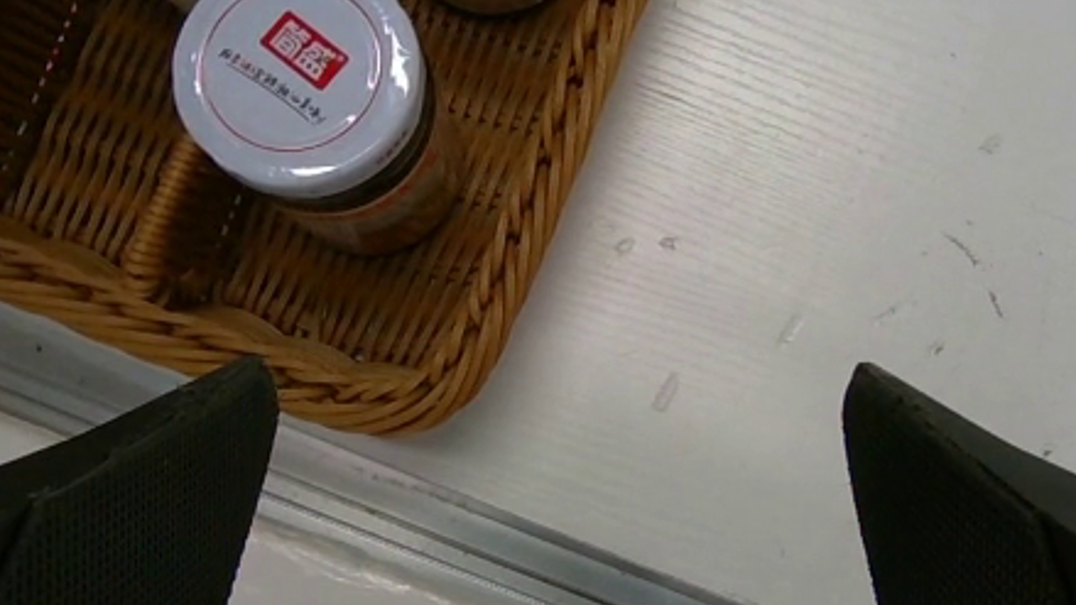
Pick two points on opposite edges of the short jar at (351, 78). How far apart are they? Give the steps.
Actual size ~ 5.7 cm
Edge pixels: (246, 185), (410, 20)
Size in pixels = sqrt((410 - 246)**2 + (185 - 20)**2) = 233 px
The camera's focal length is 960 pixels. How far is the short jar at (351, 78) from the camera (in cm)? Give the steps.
Depth = focal length * actual size / size in pixels = 960 * 5.7 / 233 = 23.5 cm
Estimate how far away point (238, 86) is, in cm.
23.5
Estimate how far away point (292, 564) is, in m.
0.321
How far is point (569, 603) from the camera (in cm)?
32.4
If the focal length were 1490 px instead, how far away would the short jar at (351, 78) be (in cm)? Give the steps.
Depth = focal length * actual size / size in pixels = 1490 * 5.7 / 233 = 36.5 cm
